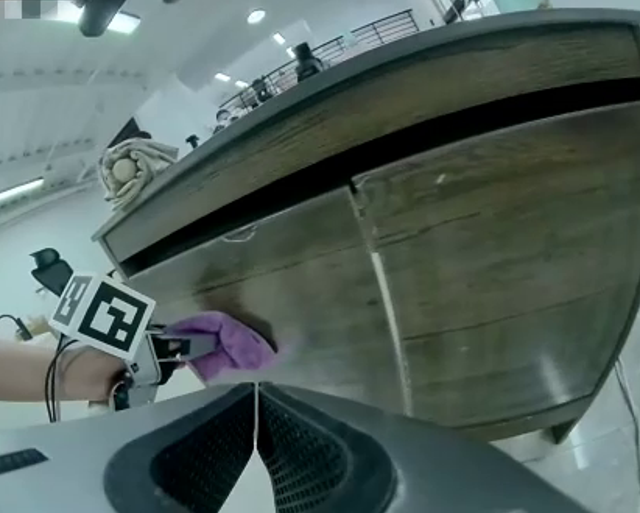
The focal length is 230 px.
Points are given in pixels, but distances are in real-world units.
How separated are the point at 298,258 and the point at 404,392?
0.263 meters

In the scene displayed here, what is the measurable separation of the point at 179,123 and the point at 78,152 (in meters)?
2.020

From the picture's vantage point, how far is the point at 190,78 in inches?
102.85

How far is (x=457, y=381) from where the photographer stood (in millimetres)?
307

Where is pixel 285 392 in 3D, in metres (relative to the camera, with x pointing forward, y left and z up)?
(0.093, 0.013, -0.059)

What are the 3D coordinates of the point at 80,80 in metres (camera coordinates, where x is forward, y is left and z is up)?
(1.424, 2.471, 2.089)

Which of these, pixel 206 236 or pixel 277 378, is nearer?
pixel 206 236

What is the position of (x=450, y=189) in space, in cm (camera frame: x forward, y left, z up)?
(20.6, -11.8, 5.9)

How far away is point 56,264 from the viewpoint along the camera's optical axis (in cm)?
125.9

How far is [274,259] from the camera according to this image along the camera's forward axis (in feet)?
0.852

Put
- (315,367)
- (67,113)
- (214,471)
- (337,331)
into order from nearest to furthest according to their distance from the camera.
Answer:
1. (214,471)
2. (337,331)
3. (315,367)
4. (67,113)

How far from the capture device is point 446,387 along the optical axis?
316mm

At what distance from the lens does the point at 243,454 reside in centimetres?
8.4

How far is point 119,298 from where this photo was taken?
0.529 ft

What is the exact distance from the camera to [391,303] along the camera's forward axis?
10.46 inches

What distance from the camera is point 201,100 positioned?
2.819m

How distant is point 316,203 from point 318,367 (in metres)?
0.235

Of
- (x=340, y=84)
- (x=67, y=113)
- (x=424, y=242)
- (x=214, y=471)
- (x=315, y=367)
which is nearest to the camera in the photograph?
(x=214, y=471)

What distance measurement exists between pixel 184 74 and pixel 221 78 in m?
0.579

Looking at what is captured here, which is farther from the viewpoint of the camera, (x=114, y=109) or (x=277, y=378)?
(x=114, y=109)

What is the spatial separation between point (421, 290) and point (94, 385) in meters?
0.356

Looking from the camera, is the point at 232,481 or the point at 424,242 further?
the point at 424,242

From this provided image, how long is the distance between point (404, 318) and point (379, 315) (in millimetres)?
29
